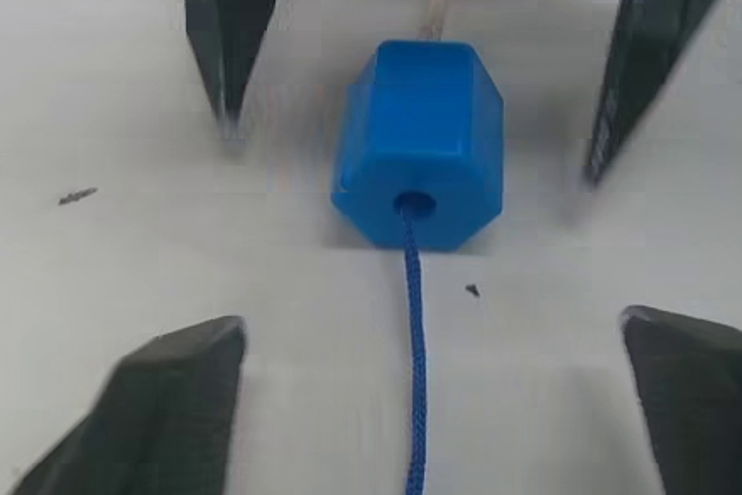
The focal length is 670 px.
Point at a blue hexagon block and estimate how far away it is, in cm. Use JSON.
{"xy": [421, 129], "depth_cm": 11.7}
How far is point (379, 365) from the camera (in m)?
0.121
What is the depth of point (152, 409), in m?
0.066
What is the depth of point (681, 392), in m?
0.080
